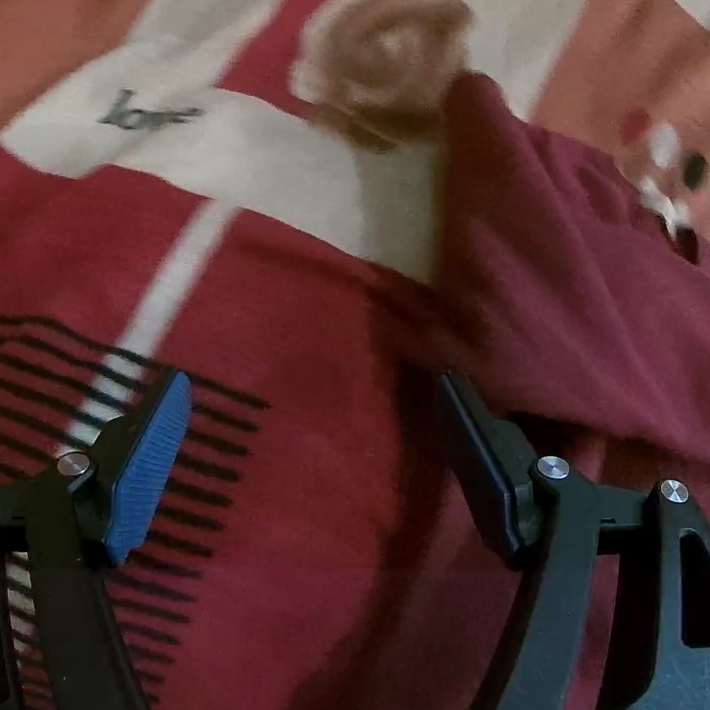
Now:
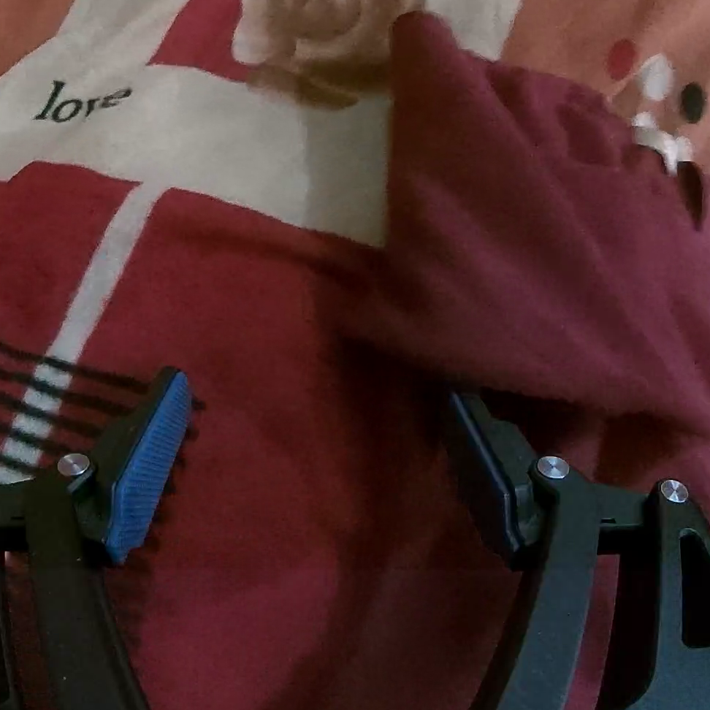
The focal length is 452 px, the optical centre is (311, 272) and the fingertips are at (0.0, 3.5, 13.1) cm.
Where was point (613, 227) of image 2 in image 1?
[617, 280]
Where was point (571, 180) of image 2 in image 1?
[589, 234]
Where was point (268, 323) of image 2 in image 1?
[326, 341]
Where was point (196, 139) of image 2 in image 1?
[258, 165]
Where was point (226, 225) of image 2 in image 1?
[292, 248]
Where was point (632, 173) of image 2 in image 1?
[638, 232]
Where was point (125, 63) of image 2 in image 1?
[195, 81]
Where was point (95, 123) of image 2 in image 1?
[162, 135]
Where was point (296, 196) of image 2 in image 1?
[352, 229]
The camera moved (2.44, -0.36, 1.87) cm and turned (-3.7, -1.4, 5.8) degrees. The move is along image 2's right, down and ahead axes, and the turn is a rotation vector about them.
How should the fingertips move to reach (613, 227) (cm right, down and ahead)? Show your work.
Same point in image 1: (617, 280)
Lens distortion: too large to triangulate
Depth: about 15.0 cm
Right of the camera: about 12.0 cm
Down from the camera: about -1.8 cm
From the fingertips = (right, down, depth) - fingertips = (12.0, -1.8, 15.0) - (0.0, 3.5, 13.1) = (12.0, -5.3, 1.9) cm
Between the fingers? no
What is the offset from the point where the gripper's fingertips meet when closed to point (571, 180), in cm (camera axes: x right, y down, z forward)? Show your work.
Same point in image 1: (589, 234)
Lens distortion: too large to triangulate
Depth: about 15.7 cm
Right of the camera: about 10.4 cm
Down from the camera: about -3.7 cm
From the fingertips = (right, down, depth) - fingertips = (10.4, -3.7, 15.7) - (0.0, 3.5, 13.1) = (10.4, -7.2, 2.6) cm
Between the fingers? no
